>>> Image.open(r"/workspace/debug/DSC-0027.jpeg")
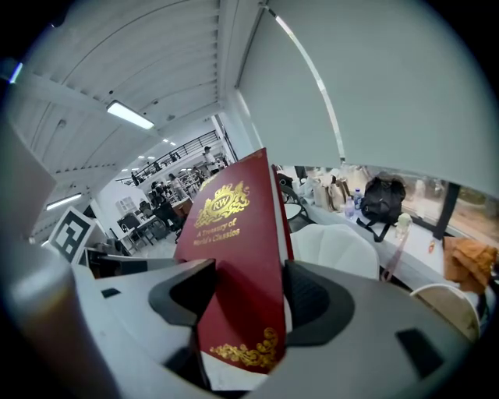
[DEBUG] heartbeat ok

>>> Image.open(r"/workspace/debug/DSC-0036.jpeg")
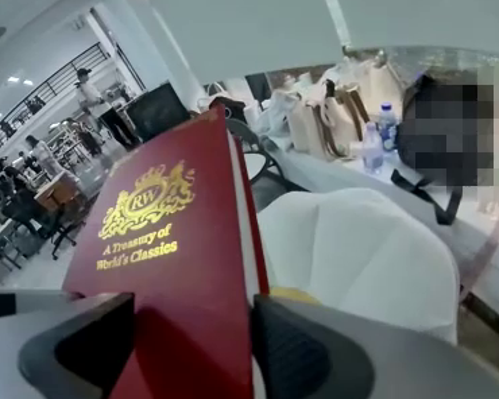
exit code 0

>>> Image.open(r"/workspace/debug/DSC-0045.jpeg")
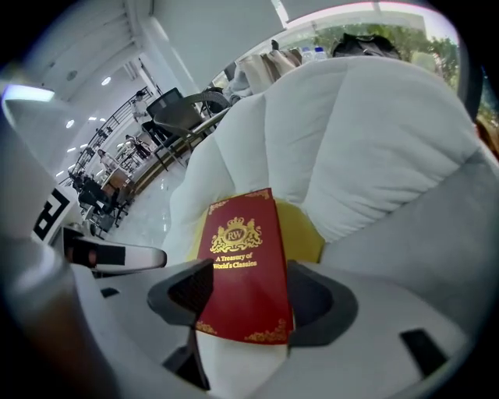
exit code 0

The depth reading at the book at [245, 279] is 0.15 m.
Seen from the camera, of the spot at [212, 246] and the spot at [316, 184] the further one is the spot at [316, 184].
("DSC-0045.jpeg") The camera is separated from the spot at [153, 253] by 0.11 m.
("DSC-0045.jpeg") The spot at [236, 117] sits 0.35 m from the camera.
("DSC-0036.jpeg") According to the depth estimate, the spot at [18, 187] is 1.35 m from the camera.
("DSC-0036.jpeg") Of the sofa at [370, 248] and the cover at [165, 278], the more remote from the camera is the sofa.
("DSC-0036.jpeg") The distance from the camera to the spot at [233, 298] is 0.09 m.
